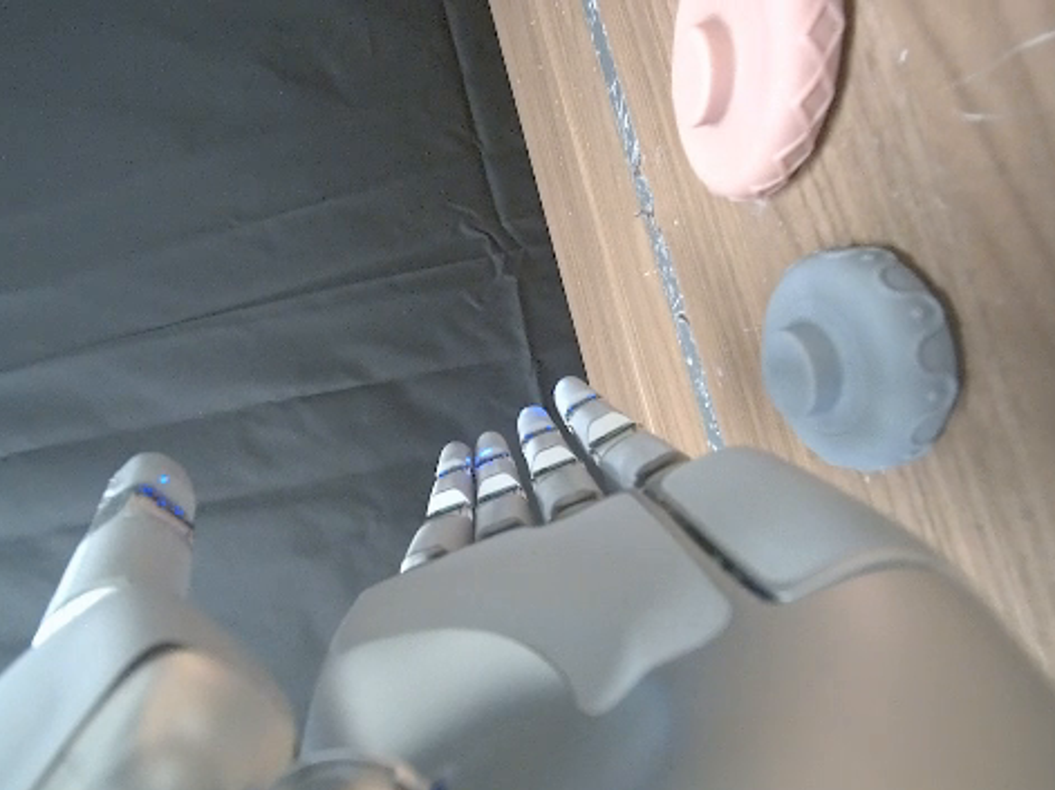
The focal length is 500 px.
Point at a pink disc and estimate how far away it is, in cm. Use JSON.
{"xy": [753, 45], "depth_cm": 14.1}
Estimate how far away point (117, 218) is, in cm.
54.6
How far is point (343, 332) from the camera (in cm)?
53.1
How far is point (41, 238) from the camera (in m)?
0.54
